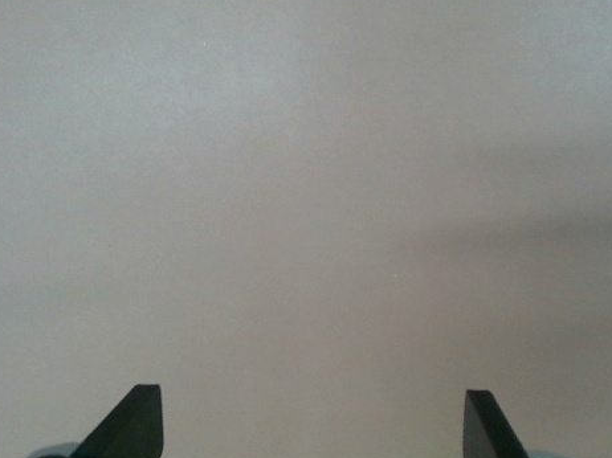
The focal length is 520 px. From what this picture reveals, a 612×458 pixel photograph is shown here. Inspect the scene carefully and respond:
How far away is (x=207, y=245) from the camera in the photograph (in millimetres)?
640

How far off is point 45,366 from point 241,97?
0.440 metres

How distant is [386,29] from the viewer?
0.562 meters

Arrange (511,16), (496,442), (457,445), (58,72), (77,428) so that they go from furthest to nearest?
(77,428) > (457,445) > (58,72) > (511,16) > (496,442)

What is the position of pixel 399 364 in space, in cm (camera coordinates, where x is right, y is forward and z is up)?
(11.9, 64.6, -17.2)

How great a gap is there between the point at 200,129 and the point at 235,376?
0.317 m

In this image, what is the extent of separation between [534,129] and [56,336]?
649 millimetres

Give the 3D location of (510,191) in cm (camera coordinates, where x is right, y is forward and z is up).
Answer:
(24.0, 58.4, 4.4)

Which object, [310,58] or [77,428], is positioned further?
[77,428]

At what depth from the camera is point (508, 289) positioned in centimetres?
60.9

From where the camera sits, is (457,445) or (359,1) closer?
(359,1)

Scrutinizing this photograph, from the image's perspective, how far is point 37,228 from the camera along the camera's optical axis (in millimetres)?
660

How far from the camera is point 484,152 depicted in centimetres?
57.8

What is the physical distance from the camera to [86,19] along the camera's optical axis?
1.960 feet

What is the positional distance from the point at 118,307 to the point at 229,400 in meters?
0.187

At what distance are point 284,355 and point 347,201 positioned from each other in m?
0.215

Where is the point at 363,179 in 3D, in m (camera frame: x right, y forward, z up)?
(0.069, 0.601, 0.058)

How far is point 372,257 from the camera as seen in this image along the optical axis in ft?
2.032

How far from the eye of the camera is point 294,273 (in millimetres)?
635

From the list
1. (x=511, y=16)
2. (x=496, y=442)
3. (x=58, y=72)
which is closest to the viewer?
(x=496, y=442)

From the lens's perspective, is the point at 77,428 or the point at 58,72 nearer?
the point at 58,72

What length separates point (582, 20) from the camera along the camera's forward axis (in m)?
0.535

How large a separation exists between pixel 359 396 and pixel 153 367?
10.68 inches
